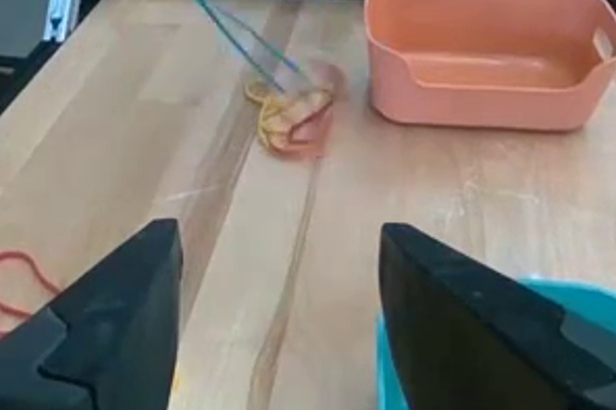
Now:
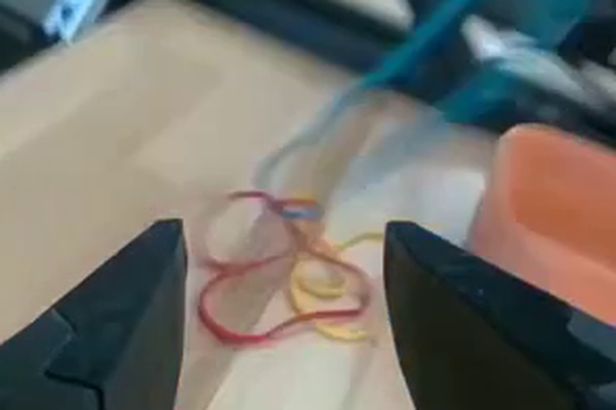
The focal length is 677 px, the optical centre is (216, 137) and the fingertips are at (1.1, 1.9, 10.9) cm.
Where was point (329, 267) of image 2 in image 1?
[284, 116]
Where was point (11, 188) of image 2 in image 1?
[67, 138]
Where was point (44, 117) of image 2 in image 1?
[71, 92]
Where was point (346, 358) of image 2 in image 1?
[302, 172]
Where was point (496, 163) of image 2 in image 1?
[367, 15]
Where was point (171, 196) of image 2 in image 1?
[172, 110]
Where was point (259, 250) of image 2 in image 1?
[236, 122]
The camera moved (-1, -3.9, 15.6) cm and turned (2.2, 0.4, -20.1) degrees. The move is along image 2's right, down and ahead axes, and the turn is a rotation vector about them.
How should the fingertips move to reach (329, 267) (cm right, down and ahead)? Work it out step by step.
In image 1: (284, 116)
Lens distortion: small
Corrected for the turn = (284, 116) rotated by (-2.2, -0.4, 20.1) degrees = (278, 165)
Disparity in y = 165 - 267 = -102 px
Pixels from centre = 165 - 137 = 28 px
Depth = (focal length × move down - pixels from centre × move ahead) / disparity = (677 × (-3.9) - 28 × 15.6) / (-102) = (-2640.3 - 436.8) / (-102) = -3077.1 / (-102) = 30.2 cm
Right of the camera = (x - centre x) × depth / focal length = (329 - 216) × 30.2 / 677 = 5.0 cm
Down from the camera = (y - centre y) × depth / focal length = (267 - 137) × 30.2 / 677 = 5.8 cm
Offset = (right, down, depth) - fingertips = (5.0, 5.8, 30.2) - (1.1, 1.9, 10.9) = (3.9, 3.9, 19.3) cm
Is that point where the fingertips would close? no
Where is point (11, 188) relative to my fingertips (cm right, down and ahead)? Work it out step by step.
In image 1: (67, 138)
Lens distortion: small
Corrected for the turn = (67, 138) rotated by (-2.2, -0.4, 20.1) degrees = (66, 111)
Disparity in y = 111 - 188 = -77 px
Pixels from centre = 111 - 137 = -26 px
Depth = (focal length × move down - pixels from centre × move ahead) / disparity = (677 × (-3.9) - (-26) × 15.6) / (-77) = (-2640.3 - (-405.6)) / (-77) = -2234.7 / (-77) = 29.0 cm
Right of the camera = (x - centre x) × depth / focal length = (11 - 216) × 29.0 / 677 = -8.8 cm
Down from the camera = (y - centre y) × depth / focal length = (188 - 137) × 29.0 / 677 = 2.2 cm
Offset = (right, down, depth) - fingertips = (-8.8, 2.2, 29.0) - (1.1, 1.9, 10.9) = (-9.9, 0.3, 18.1) cm
Is that point where the fingertips would close? no
